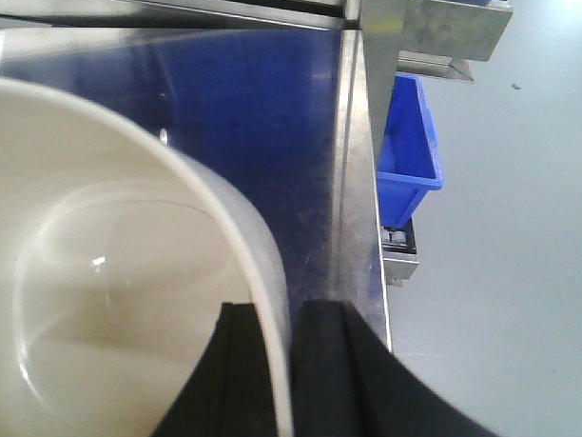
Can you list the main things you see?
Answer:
I see a large pale rounded object, dark gripper fingers, a shiny metal surface, a blue container and a gray floor.
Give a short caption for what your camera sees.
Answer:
Pale rounded object beside a metal work surface
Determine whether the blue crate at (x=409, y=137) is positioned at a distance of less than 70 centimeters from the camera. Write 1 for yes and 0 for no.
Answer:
0
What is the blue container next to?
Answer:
The edge of the metal surface
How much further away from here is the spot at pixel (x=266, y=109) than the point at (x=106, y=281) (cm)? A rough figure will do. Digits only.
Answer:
25
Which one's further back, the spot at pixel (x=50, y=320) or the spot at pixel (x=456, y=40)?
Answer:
spot at pixel (x=456, y=40)
